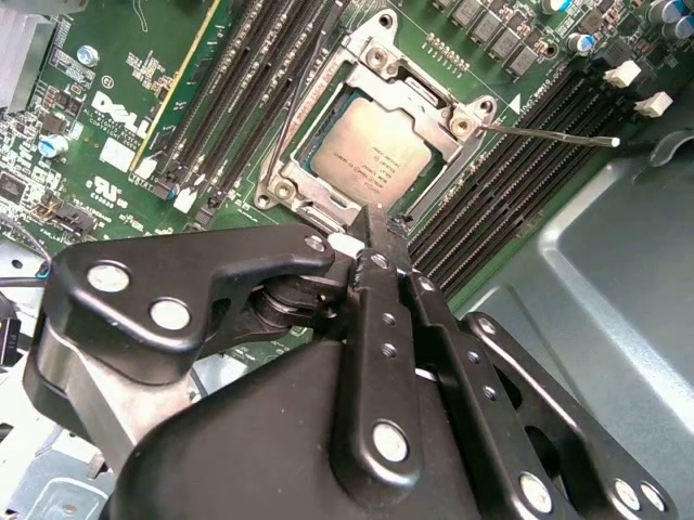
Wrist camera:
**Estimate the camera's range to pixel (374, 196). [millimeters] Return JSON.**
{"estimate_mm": 197}

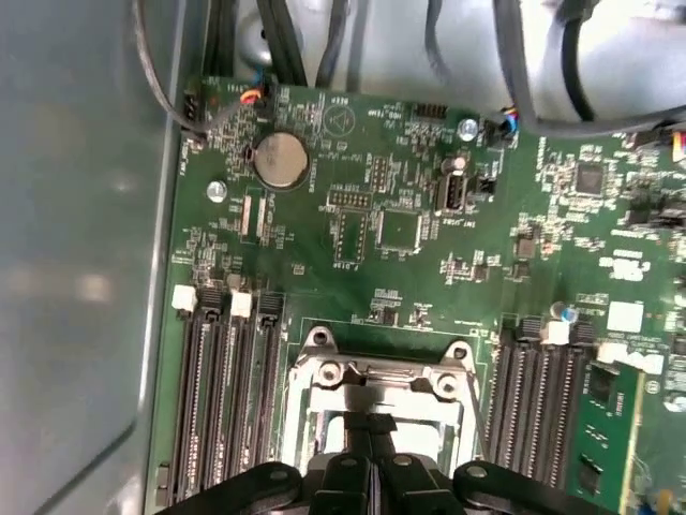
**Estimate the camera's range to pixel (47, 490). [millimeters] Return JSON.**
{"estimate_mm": 109}

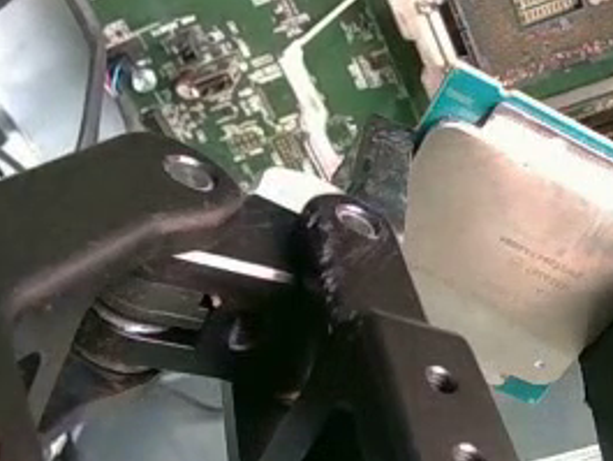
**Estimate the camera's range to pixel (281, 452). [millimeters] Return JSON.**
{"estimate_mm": 100}

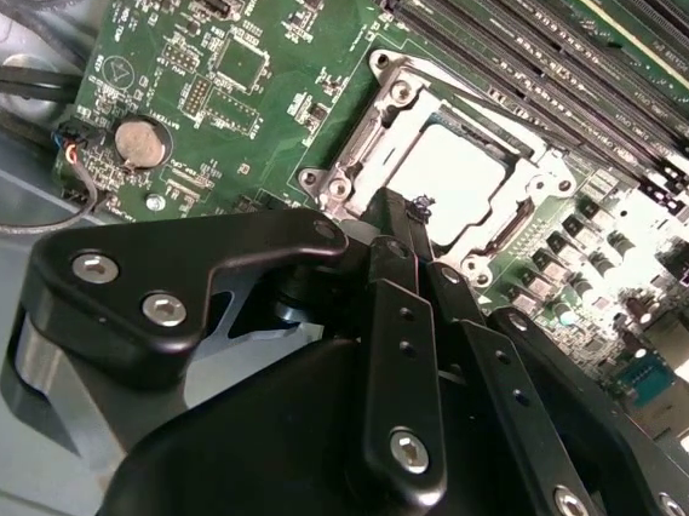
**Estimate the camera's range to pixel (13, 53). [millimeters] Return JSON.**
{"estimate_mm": 201}

